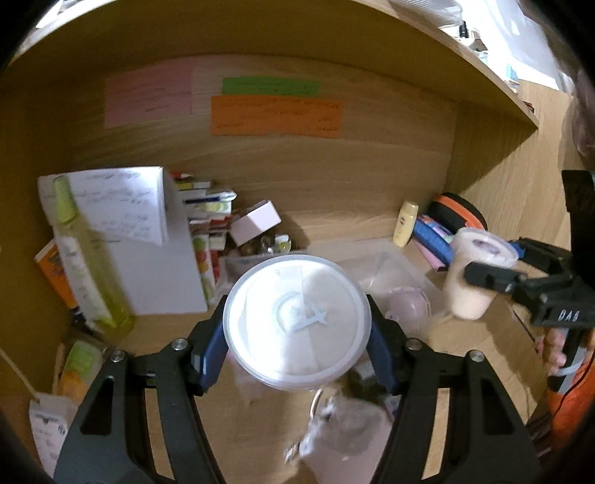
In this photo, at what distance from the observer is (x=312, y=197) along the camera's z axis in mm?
402

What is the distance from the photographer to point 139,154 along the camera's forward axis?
0.268 m

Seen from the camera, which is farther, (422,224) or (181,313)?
(422,224)

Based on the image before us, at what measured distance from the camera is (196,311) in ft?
0.947

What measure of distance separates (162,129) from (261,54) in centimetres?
18.1

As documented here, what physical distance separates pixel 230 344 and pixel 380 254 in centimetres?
31.6

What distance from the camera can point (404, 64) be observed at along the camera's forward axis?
22.2 centimetres

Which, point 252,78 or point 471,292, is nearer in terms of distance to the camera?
point 471,292

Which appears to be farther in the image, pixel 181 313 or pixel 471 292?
pixel 181 313

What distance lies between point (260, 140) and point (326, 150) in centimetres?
11.3

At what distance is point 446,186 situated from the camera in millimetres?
471

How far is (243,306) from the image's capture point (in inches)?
3.69

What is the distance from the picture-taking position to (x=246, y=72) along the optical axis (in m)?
0.258

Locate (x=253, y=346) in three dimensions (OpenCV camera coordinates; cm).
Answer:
(-1.7, 4.2, 8.2)

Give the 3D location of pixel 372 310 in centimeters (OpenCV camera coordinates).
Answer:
(3.4, 3.2, 9.6)

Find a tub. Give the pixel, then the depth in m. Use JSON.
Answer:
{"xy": [298, 320], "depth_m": 0.089}

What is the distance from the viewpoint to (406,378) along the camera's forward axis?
6.0 cm

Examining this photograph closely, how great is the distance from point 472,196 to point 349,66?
1.242ft
